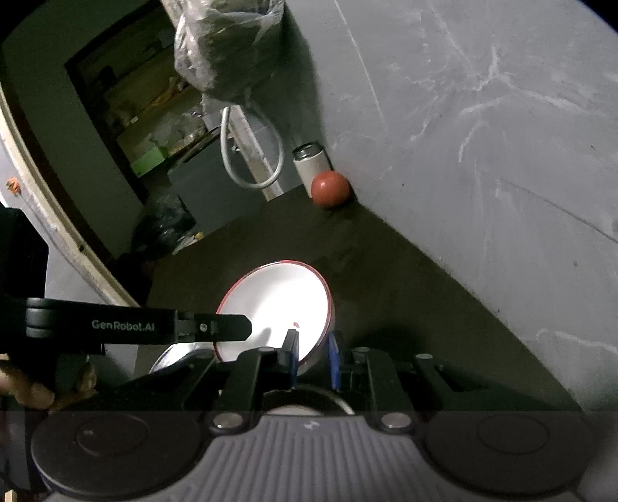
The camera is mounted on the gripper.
Please report the distance between the lens and the spot at (120, 288). (Unit: cm) Round it. Use a full sentence. The distance from the camera to the spot at (120, 288) comes out to 95 centimetres.
So how far away from us is the spot at (477, 315) in this picture, in cm? Round it. Use a full sentence. The spot at (477, 315) lies at roughly 26 centimetres from the camera.
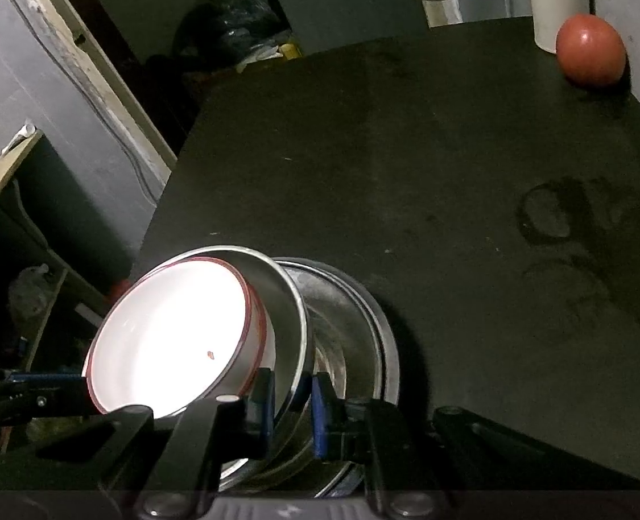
Please report the distance between the lens and the spot at (414, 116). (Unit: cm) Round it. Use a full sentence. The distance from the camera to the spot at (414, 116) comes out to 37 centimetres.
So how far away from us is the spot at (632, 128) in this picture, in cm? Round it. Use a full sentence. The spot at (632, 128) lies at roughly 28 centimetres from the camera.
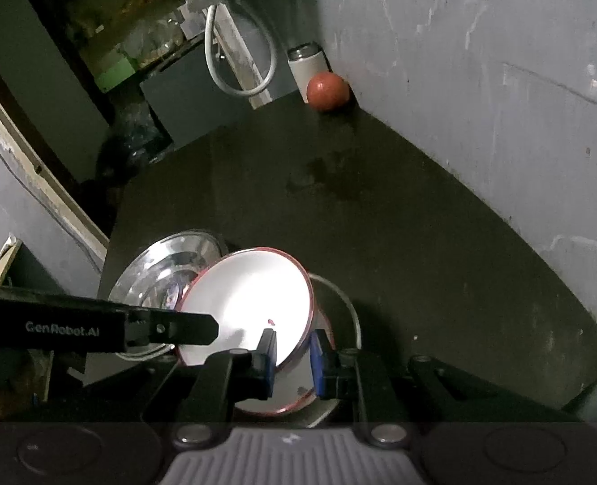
Please report the distance between the lens and the spot at (303, 53). (Unit: cm) Round it. Use a full sentence. The distance from the camera to the spot at (303, 53) comes out to 53 centimetres.
So how far away from us is the spot at (463, 113) in this picture, in cm? Round it. Use a full sentence. The spot at (463, 113) lies at roughly 26 centimetres from the camera.
